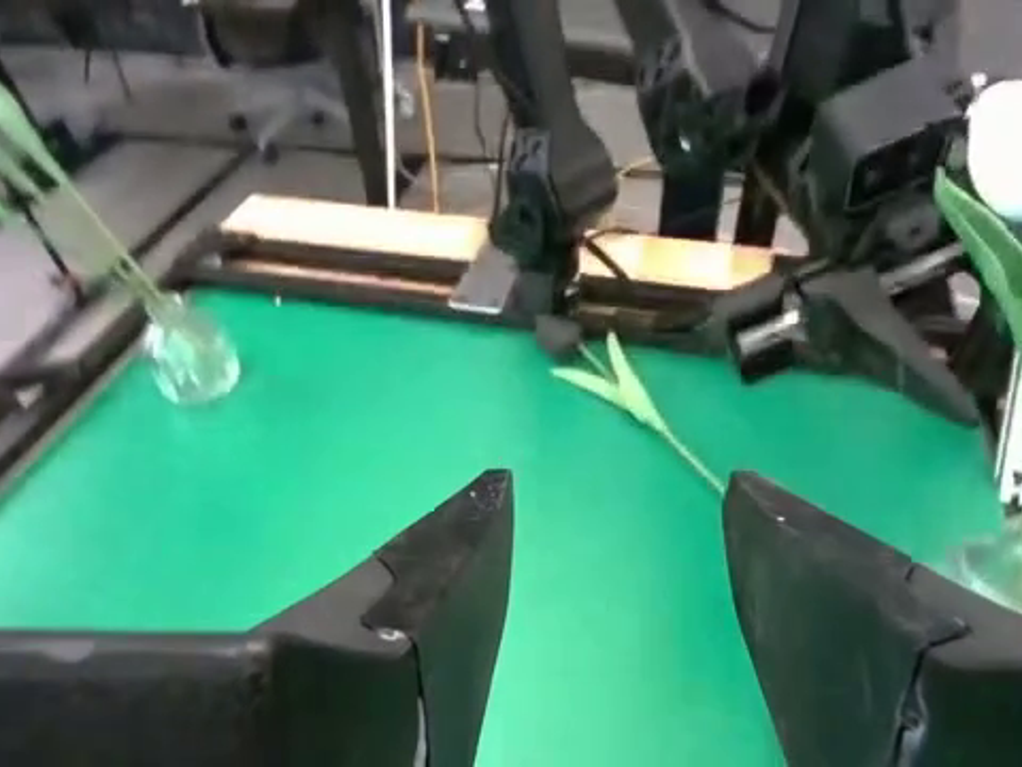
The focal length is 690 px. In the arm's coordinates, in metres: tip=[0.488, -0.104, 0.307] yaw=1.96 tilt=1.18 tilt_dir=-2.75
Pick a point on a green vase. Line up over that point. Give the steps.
Green vase: at (1020, 578)
Spot straight below the gripper: below the image
Error right in the image ≈ 0.211 m
Error up in the image ≈ 0.109 m
Image right, in the arm's axes = (cos(yaw), sin(yaw)) = (cos(1.96), sin(1.96)) = (-0.379, 0.925)
Image up, in the arm's axes = (-sin(yaw), cos(yaw)) = (-0.925, -0.379)
Move = error right × image right + error up × image up = 0.211 × (-0.379, 0.925) + 0.109 × (-0.925, -0.379) = (-0.181, 0.154) m
Goal = tip + move = (0.488, -0.104) + (-0.181, 0.154) = (0.307, 0.050) m
Distance to move = √((-0.181)² + 0.154²) = 0.238 m
Already lined up (within 0.02 m)? 0.238 ≥ 0.02, so no
